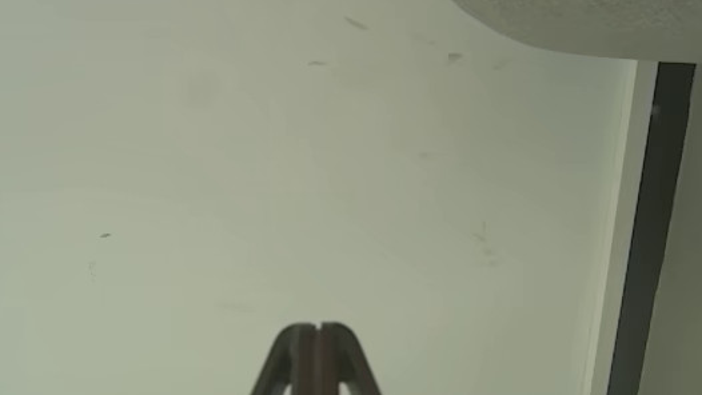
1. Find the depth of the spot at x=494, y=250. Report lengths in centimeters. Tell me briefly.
Looking through the camera, the spot at x=494, y=250 is about 67.0 cm away.
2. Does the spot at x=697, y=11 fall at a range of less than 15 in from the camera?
yes
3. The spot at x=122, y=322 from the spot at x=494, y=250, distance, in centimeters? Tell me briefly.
The distance of the spot at x=122, y=322 from the spot at x=494, y=250 is about 38.5 cm.
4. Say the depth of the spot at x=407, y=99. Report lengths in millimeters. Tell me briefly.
Along the camera's viewing axis, the spot at x=407, y=99 is 623 mm out.
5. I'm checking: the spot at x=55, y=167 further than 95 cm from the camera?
no
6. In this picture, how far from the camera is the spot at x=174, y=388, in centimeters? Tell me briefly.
The spot at x=174, y=388 has a depth from the camera of 66.7 cm.
